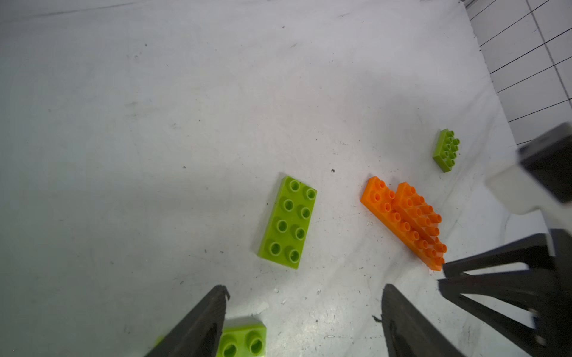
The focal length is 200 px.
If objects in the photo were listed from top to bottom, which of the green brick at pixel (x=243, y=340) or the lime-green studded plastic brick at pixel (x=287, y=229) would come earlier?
The lime-green studded plastic brick
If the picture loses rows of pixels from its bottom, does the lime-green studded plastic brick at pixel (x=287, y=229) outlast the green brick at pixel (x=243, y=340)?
Yes
